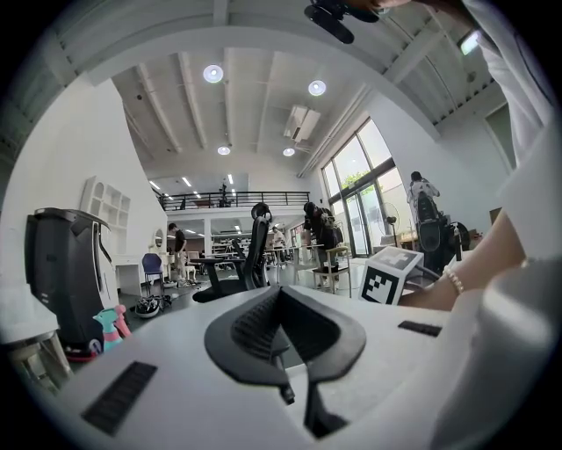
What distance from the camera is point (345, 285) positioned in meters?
2.137

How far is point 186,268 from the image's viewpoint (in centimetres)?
303.0

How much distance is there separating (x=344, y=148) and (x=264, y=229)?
5413mm

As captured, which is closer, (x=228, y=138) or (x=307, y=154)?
(x=228, y=138)

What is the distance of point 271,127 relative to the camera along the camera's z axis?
16.937ft

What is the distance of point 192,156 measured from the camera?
5.776 metres

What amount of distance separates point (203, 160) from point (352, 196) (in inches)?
285.08

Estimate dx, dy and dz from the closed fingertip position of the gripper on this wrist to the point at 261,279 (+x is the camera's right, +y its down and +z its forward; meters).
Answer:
(-0.151, 0.416, 0.905)

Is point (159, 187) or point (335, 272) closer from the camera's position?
point (335, 272)

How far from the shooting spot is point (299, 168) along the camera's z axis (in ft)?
24.054

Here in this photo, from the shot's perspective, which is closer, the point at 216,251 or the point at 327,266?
the point at 327,266

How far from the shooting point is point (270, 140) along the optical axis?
5.881 metres

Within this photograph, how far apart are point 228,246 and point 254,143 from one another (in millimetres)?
5337

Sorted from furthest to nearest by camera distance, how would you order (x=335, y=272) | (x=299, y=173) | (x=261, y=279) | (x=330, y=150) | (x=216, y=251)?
1. (x=299, y=173)
2. (x=216, y=251)
3. (x=330, y=150)
4. (x=335, y=272)
5. (x=261, y=279)

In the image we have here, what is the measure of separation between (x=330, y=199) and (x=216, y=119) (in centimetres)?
625.4

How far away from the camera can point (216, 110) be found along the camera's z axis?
13.440 feet

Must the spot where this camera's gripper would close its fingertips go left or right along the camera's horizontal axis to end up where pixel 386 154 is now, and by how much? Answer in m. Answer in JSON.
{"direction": "right", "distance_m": 3.121}

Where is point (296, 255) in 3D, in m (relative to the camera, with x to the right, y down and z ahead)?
(0.255, 0.486, 1.886)

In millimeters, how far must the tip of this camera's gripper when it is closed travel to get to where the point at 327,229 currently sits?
2215

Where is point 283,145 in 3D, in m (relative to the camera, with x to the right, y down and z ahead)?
(0.221, -3.966, 6.264)

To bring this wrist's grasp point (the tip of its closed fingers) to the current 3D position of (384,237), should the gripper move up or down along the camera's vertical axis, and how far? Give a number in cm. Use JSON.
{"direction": "down", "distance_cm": 38.3}

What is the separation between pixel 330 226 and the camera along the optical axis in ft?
7.163

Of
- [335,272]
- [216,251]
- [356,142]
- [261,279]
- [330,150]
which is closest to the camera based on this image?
[261,279]

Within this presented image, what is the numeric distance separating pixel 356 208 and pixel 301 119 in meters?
3.907

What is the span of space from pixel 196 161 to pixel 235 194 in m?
2.795

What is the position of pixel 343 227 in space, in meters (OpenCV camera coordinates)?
(2.739, 0.214, 5.247)

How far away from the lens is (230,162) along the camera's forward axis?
6332mm
